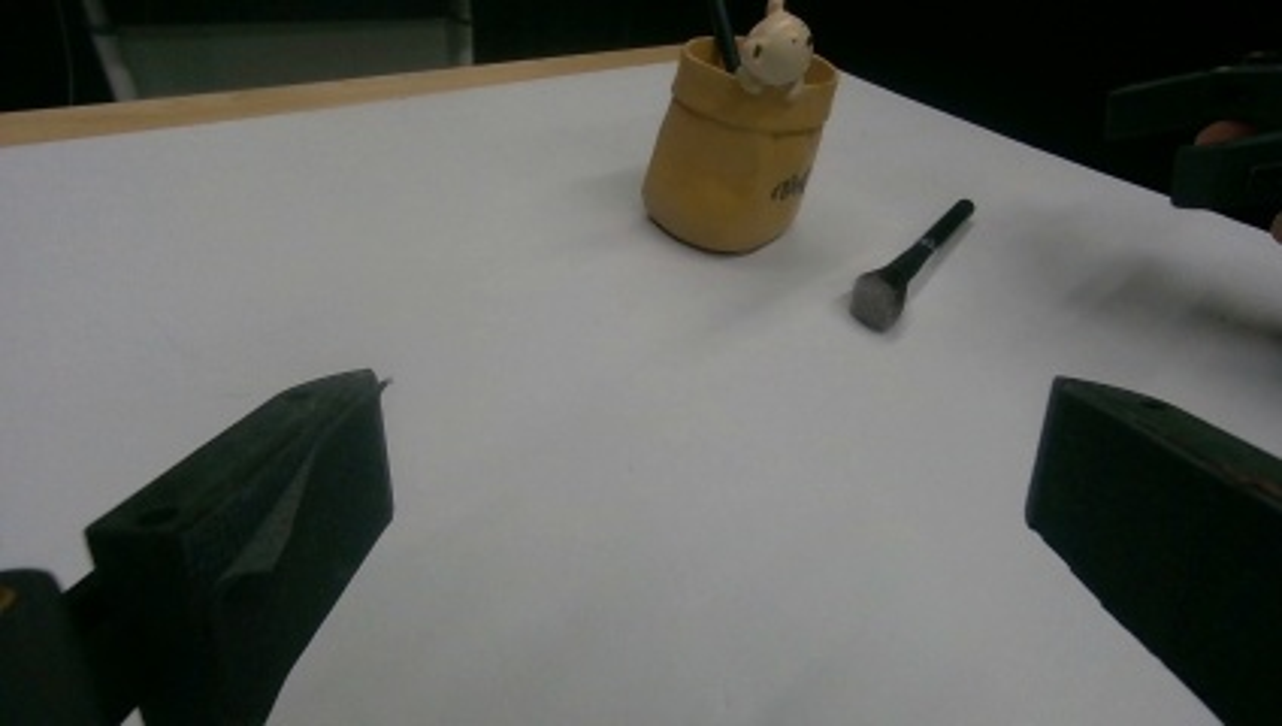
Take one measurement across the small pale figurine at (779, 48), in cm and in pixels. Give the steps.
True span ≈ 2.7 cm
Edge pixels: (742, 43), (811, 53)
Span in pixels = √((811 − 742)² + (53 − 43)²) = 70 px
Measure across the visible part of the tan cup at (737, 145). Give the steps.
True span ≈ 7.1 cm
Edge pixels: (664, 124), (812, 167)
Span in pixels = √((812 − 664)² + (167 − 124)²) = 154 px
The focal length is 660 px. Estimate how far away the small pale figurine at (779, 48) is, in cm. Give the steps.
Distance from the camera = focal length × true span / span in pixels = 660 × 2.7 / 70 = 25.5 cm
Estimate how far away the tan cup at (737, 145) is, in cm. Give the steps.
Distance from the camera = focal length × true span / span in pixels = 660 × 7.1 / 154 = 30.4 cm
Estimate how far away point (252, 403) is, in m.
0.202
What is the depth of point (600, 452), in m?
0.208
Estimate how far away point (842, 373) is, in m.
0.258
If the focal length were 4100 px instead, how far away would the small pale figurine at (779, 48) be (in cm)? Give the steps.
Distance from the camera = focal length × true span / span in pixels = 4100 × 2.7 / 70 = 158.1 cm
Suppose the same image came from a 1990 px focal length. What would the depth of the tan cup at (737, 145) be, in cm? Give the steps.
Distance from the camera = focal length × true span / span in pixels = 1990 × 7.1 / 154 = 91.7 cm
